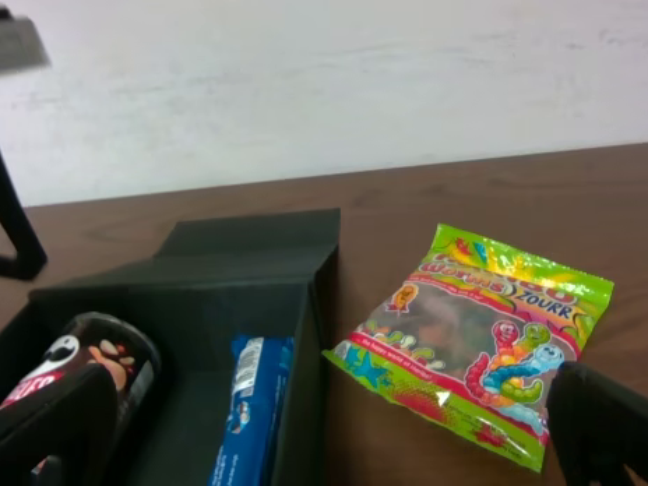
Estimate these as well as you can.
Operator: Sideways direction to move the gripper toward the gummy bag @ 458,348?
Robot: Right.
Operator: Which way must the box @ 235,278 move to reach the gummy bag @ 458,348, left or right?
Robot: Right.
